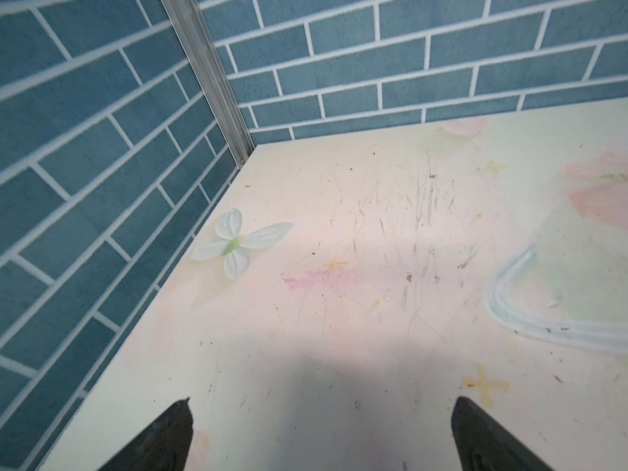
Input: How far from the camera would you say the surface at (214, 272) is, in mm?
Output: About 271 millimetres.
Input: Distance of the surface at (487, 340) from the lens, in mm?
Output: About 164 millimetres.
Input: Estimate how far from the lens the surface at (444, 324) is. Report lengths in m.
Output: About 0.178 metres.
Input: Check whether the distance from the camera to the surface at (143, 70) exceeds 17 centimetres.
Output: Yep.
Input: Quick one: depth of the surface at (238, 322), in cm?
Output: About 22.2 centimetres.
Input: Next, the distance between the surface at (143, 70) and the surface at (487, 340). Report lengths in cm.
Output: About 45.4 centimetres.
